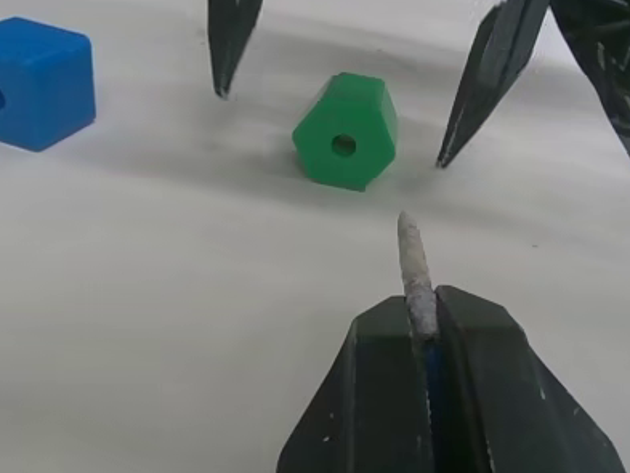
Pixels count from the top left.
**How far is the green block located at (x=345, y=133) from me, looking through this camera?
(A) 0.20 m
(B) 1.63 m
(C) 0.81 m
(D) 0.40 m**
A

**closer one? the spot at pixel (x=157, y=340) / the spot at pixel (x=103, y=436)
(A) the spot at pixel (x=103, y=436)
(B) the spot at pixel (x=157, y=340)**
A

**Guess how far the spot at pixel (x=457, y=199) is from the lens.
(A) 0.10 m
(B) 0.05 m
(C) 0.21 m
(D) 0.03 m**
C

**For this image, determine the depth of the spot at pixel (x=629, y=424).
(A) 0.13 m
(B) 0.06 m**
A

